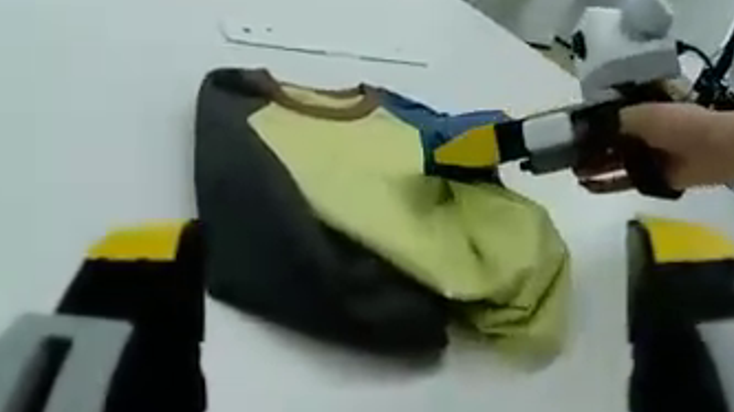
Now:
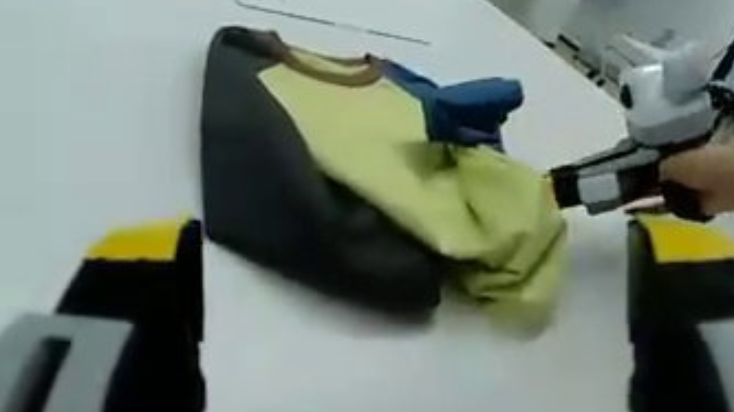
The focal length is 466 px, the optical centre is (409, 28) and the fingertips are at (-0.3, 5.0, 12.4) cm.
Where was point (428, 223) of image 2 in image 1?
[431, 265]
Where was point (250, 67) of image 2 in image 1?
[240, 110]
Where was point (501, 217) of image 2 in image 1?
[504, 253]
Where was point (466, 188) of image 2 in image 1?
[467, 225]
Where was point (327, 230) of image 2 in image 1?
[328, 281]
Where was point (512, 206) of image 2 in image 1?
[515, 241]
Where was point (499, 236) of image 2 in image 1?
[504, 274]
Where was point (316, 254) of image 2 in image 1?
[316, 303]
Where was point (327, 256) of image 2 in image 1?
[328, 305]
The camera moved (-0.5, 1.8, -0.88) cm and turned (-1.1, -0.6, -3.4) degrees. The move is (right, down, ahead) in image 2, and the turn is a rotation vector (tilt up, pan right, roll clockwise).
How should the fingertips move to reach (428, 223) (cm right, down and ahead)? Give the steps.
Match in image 1: (431, 265)
Lens distortion: too large to triangulate
Estimated depth ≈ 25.4 cm
Right of the camera ≈ 1.1 cm
Down from the camera ≈ 11.3 cm
Offset = (right, down, depth) - fingertips = (1.1, 11.3, 25.4) - (-0.3, 5.0, 12.4) = (1.4, 6.3, 13.0) cm
Would closing now pinch that exact spot? no
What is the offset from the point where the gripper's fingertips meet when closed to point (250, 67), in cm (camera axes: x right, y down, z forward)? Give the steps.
Match in image 1: (240, 110)
Lens distortion: too large to triangulate
Estimated depth ≈ 35.9 cm
Right of the camera ≈ -12.9 cm
Down from the camera ≈ 3.1 cm
Offset = (right, down, depth) - fingertips = (-12.9, 3.1, 35.9) - (-0.3, 5.0, 12.4) = (-12.6, -1.9, 23.5) cm
Would closing now pinch that exact spot? no
